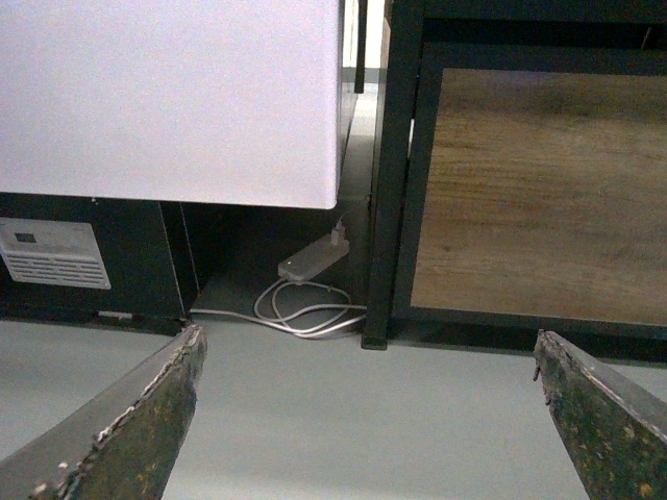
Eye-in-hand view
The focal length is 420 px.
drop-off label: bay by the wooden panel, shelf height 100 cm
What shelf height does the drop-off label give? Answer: 100 cm
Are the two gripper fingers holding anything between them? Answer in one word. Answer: no
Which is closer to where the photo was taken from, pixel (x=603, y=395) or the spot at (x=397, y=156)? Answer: pixel (x=603, y=395)
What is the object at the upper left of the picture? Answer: a plain white panel
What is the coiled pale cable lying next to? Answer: a grey power strip
